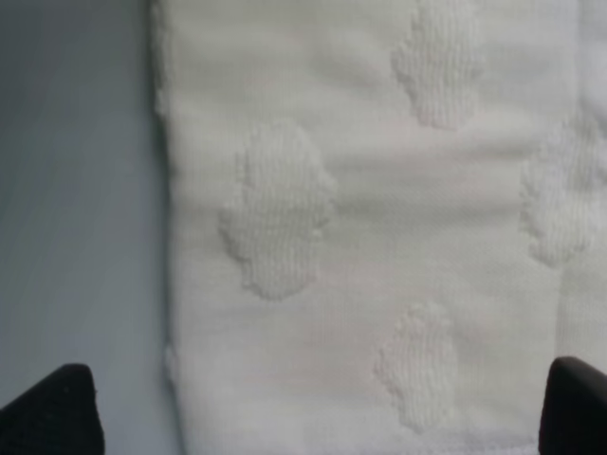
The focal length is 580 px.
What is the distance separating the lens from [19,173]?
0.168 meters

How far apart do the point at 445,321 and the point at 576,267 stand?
0.140ft

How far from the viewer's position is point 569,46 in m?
0.166

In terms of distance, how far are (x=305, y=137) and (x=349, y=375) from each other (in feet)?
0.239

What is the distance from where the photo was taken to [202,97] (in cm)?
16.2

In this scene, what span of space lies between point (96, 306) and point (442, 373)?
10.7cm

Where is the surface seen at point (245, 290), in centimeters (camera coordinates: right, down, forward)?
(-1.8, 1.8, 16.9)

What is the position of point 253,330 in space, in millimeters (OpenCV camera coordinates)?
(-15, 30, 172)

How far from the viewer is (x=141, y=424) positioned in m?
0.180

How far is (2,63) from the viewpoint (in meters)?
0.164

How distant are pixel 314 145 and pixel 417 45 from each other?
0.133 feet

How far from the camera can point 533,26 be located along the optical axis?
0.165 m

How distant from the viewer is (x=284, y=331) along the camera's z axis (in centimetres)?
17.3

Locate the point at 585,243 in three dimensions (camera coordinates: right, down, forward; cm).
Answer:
(8.4, 0.4, 17.5)

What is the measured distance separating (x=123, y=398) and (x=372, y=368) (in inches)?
3.02

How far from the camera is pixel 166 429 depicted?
18.0cm

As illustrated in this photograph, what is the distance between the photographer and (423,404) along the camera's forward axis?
0.587ft

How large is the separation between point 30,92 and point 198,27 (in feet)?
0.168
